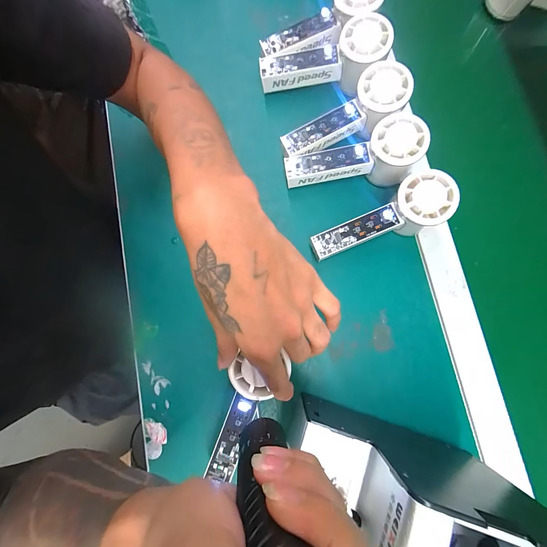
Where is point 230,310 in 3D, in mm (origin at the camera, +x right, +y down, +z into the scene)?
(-27, 24, 167)

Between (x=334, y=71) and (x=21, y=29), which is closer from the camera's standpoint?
(x=21, y=29)

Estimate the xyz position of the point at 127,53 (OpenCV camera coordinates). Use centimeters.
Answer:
(-12.3, -18.5, 22.1)

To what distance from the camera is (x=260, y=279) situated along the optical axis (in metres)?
0.165

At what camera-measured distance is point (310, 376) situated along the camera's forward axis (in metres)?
0.289

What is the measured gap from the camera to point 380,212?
28.0cm

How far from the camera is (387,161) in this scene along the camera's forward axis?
0.274 meters

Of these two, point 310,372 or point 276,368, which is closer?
point 276,368

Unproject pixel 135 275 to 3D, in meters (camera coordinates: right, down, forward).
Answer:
(-0.167, 0.002, 0.320)

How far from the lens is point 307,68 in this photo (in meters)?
0.307

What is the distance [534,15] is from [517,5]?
0.047m

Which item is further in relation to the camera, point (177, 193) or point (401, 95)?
point (401, 95)

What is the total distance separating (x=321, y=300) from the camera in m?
0.205

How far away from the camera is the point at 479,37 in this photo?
417mm

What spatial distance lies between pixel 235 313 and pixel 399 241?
0.768ft

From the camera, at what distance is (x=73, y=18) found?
19.0cm

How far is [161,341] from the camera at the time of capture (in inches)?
12.28

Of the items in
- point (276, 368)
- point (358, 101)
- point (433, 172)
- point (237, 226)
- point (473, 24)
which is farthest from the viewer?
point (473, 24)

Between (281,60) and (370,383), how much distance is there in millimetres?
387

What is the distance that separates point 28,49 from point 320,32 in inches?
11.47

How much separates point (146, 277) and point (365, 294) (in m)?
0.263

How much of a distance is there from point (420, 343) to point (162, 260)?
321 millimetres

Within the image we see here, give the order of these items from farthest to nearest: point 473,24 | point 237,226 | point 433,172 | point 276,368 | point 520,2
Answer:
point 473,24 → point 520,2 → point 433,172 → point 276,368 → point 237,226
